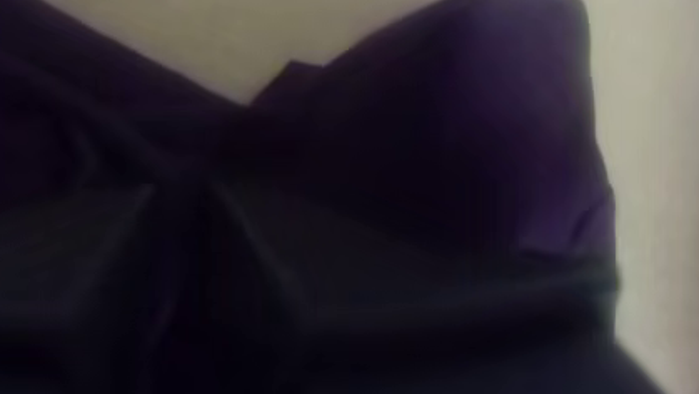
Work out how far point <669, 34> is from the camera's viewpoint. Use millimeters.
153
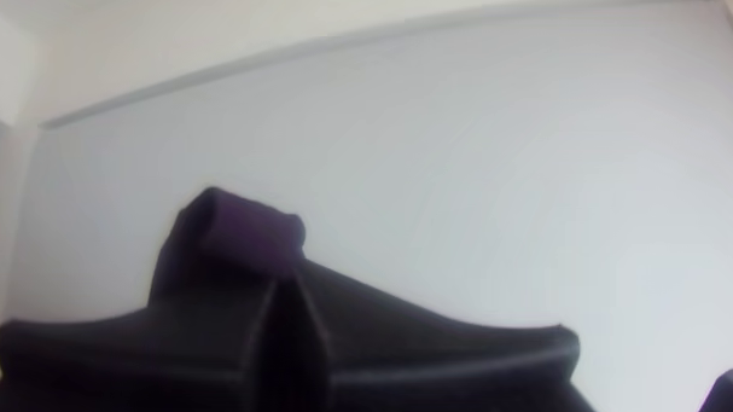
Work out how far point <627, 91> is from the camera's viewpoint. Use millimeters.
594
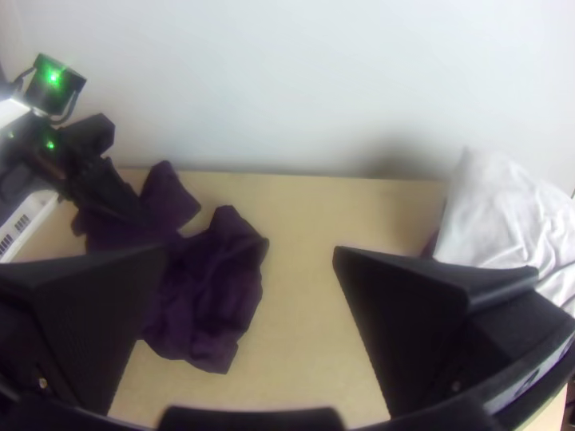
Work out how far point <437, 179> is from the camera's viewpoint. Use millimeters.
591
